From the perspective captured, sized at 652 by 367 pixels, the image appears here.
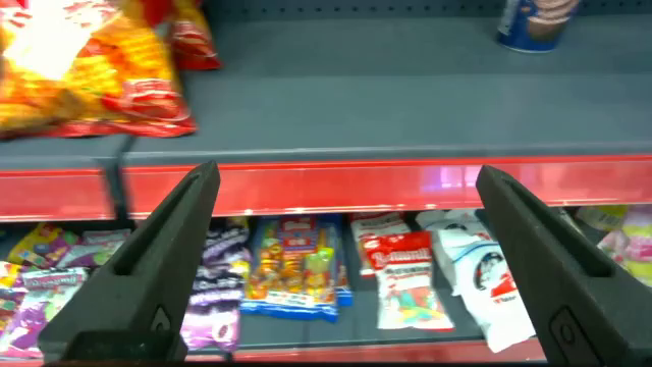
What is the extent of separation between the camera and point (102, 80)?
234 millimetres

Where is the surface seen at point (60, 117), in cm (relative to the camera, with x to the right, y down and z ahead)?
(-19.5, -5.3, 25.0)

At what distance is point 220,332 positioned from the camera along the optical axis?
52.4 centimetres

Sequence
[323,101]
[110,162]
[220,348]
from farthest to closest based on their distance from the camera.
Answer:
[220,348] → [323,101] → [110,162]

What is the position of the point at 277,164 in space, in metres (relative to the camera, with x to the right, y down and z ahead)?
(-0.031, -0.017, 0.236)

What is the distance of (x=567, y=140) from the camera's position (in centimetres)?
24.9

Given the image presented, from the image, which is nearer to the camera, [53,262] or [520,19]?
[520,19]

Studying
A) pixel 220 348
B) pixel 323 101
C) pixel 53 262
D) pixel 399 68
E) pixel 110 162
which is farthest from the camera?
pixel 53 262

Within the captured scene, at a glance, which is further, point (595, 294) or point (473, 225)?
point (473, 225)

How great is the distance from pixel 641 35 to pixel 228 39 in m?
0.496

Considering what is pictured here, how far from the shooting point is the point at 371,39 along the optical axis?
0.395 metres

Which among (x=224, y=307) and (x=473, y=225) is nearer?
(x=224, y=307)

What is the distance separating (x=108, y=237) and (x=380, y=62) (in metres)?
0.618

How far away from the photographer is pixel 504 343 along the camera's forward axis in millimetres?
505

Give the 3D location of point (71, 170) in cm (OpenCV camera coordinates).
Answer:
(-17.9, -1.3, 24.0)

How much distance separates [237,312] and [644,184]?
521 millimetres

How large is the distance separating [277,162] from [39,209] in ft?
0.597

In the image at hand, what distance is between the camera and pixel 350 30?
41.6 centimetres

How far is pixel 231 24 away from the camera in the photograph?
43.3 cm

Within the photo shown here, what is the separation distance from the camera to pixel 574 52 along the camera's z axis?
367mm

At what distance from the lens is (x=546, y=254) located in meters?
0.089

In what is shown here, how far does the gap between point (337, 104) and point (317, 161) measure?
75 mm

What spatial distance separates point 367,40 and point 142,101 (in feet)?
0.855
